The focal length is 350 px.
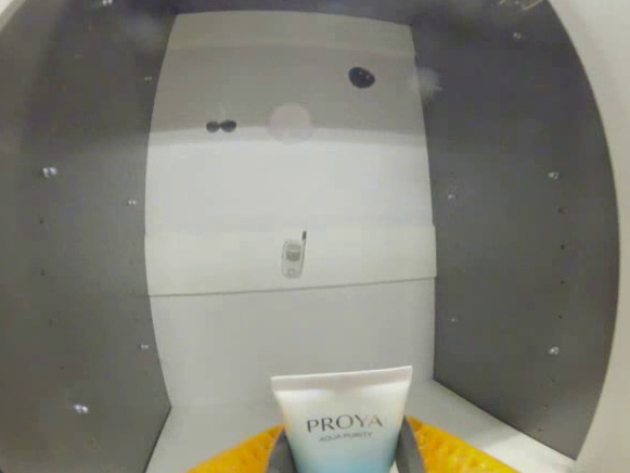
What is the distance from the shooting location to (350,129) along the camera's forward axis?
1.503 ft

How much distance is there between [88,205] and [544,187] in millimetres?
384

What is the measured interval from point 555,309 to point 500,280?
85 mm

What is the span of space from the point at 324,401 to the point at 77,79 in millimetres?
277

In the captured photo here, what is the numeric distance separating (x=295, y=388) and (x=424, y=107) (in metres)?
0.482

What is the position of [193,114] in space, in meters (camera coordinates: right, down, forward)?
(-0.164, -0.186, 0.418)

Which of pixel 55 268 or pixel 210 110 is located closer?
pixel 55 268

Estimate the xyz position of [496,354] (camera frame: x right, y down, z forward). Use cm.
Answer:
(19.9, 14.6, 32.4)

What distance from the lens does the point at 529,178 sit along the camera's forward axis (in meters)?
0.274

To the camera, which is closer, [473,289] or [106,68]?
[106,68]

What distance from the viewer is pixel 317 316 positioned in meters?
0.425

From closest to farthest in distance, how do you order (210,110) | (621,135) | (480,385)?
(621,135) < (480,385) < (210,110)

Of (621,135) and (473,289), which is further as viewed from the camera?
(473,289)

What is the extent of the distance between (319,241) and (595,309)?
0.322 metres

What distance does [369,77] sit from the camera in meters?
0.473

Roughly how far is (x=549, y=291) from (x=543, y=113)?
0.183m

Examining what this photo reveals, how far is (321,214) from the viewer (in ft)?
1.438

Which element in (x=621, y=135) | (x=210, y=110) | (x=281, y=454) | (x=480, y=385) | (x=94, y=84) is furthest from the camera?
(x=210, y=110)

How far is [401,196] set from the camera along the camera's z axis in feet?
1.516

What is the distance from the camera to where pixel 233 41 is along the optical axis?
43.8 centimetres

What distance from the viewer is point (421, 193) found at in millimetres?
468

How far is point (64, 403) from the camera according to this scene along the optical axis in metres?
0.147

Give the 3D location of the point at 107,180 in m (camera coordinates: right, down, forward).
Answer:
(-0.190, -0.060, 0.273)
